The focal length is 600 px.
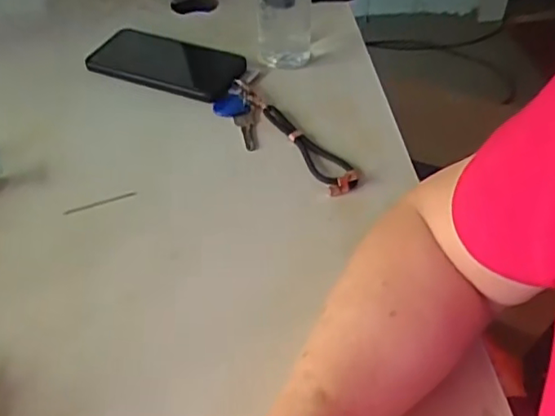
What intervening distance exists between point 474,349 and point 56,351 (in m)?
0.29

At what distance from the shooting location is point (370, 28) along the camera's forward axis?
222.6 cm

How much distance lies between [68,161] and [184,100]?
136 mm

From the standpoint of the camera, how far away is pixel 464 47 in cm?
223.3

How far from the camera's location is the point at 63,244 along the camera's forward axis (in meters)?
0.49

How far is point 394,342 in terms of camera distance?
0.35m

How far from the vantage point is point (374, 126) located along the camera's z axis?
2.055ft

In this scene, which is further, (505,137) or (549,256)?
(505,137)

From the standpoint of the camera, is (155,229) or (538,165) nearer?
(538,165)

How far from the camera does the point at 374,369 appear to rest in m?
0.35

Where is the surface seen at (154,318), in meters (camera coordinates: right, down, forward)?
(-0.090, 0.081, 0.444)

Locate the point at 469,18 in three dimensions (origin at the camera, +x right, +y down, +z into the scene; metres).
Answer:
(0.719, -0.709, 2.257)

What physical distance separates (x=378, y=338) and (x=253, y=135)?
28.9 centimetres

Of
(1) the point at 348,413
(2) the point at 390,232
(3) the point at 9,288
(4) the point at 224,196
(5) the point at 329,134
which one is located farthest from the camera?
(5) the point at 329,134

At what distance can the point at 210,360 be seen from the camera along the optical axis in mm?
421

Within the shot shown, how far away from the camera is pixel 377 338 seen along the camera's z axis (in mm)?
354

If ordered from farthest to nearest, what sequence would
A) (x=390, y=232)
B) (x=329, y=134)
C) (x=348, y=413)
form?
(x=329, y=134) → (x=390, y=232) → (x=348, y=413)

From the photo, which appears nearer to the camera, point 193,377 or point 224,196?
point 193,377

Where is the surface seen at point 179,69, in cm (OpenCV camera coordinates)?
(-11.0, -15.6, 68.8)

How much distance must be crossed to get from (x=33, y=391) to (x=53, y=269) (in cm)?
10.3

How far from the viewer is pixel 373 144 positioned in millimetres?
605

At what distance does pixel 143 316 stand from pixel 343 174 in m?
0.21

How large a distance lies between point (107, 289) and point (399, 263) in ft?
0.75
